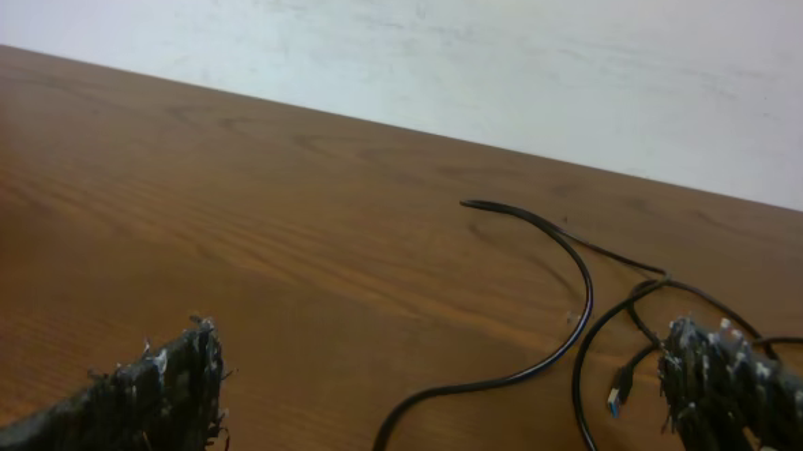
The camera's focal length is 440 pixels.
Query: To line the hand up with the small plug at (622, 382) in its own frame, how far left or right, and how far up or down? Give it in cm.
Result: Right 13 centimeters and down 16 centimeters
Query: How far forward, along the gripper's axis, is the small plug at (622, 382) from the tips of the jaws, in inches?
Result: About 6 inches
